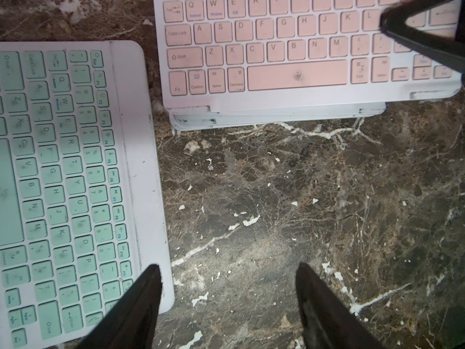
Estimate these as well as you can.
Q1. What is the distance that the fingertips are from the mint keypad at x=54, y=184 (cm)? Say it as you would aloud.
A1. eighteen centimetres

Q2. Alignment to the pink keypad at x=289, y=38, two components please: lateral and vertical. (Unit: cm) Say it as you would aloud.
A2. five centimetres right; nine centimetres up

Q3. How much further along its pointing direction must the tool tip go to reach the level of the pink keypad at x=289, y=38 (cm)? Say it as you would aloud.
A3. thirteen centimetres

